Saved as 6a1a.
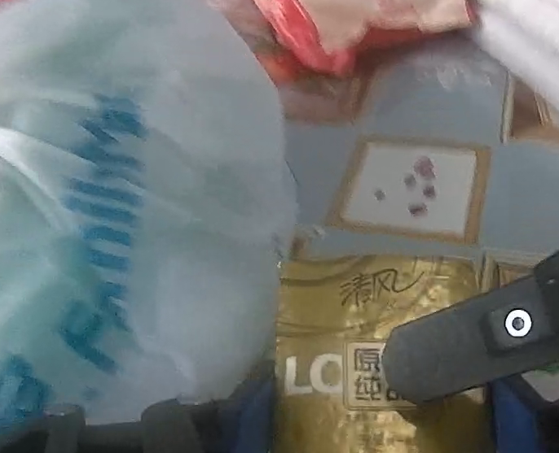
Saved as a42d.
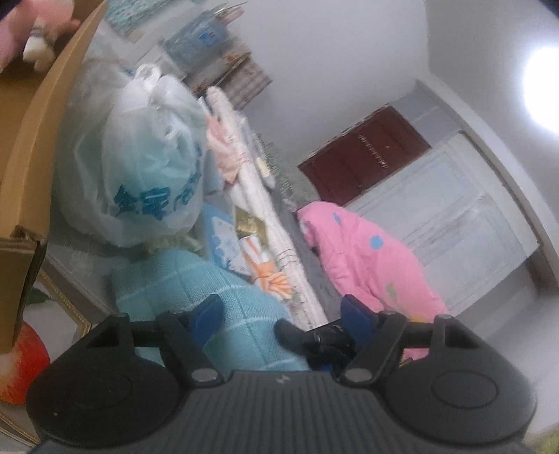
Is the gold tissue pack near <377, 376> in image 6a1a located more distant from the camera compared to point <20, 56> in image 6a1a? nope
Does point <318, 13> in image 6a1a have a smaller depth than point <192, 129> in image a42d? nope
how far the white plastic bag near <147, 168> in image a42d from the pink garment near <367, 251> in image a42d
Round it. roughly 74 cm
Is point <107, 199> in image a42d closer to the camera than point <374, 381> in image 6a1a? nope
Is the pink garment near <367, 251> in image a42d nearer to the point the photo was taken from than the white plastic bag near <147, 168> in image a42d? nope
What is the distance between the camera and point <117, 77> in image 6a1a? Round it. roughly 21 cm
